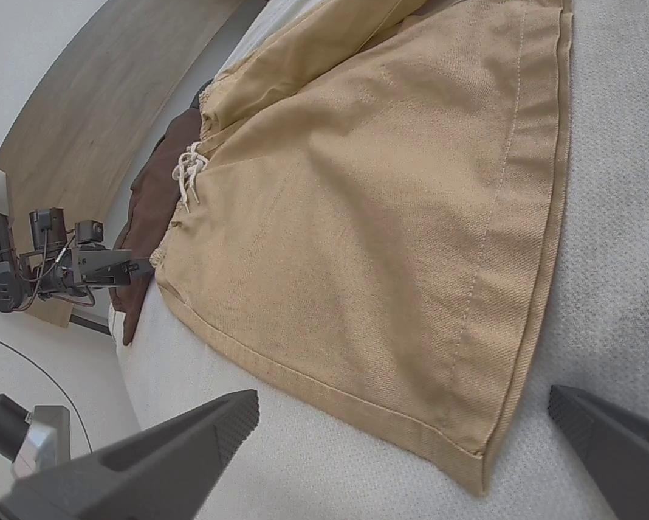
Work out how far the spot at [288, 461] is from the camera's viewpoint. It's 13.5 cm away.
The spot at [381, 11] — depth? It's 18.9 cm away.
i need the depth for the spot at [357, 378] About 12.0 cm.
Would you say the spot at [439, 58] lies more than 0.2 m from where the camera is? No.
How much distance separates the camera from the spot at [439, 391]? Somewhere near 9.2 cm.
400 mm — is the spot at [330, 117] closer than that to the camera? Yes.
